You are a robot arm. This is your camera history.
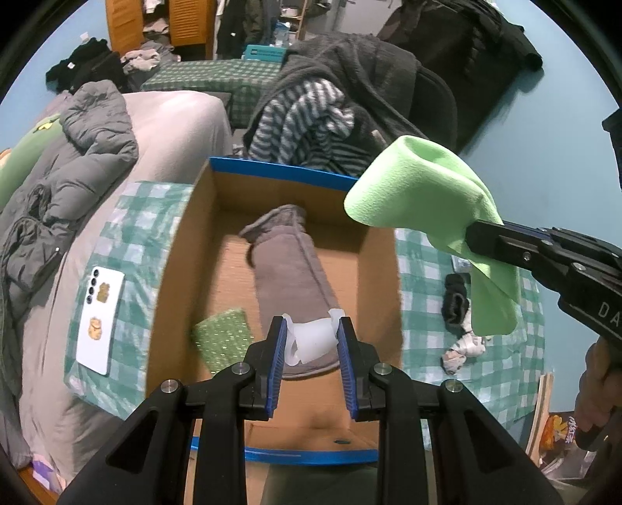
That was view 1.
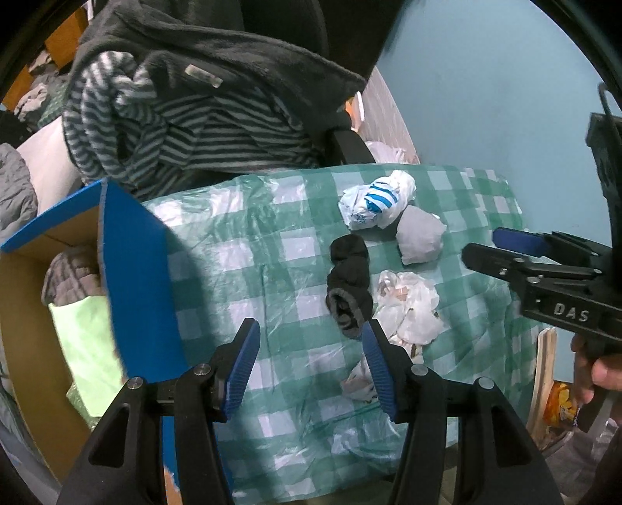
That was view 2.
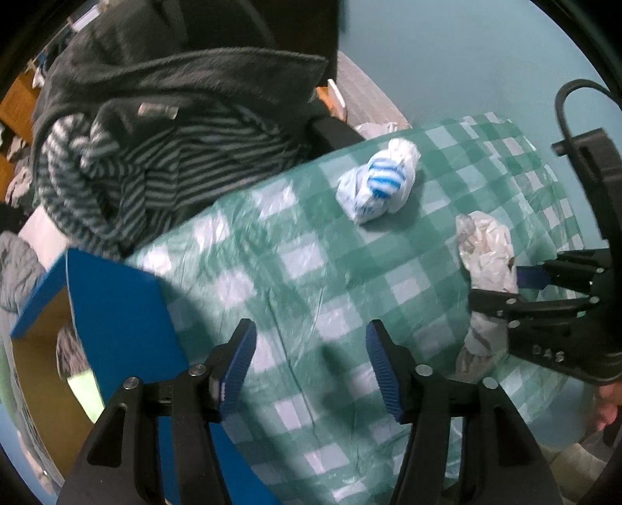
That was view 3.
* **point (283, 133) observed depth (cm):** 35.7
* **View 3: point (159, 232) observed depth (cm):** 40.9
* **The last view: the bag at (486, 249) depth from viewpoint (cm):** 14.9
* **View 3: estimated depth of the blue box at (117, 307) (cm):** 12.7
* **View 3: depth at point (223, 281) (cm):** 20.0
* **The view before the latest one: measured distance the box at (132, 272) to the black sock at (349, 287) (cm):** 17.2
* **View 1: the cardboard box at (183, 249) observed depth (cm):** 23.0
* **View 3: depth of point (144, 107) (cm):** 21.3
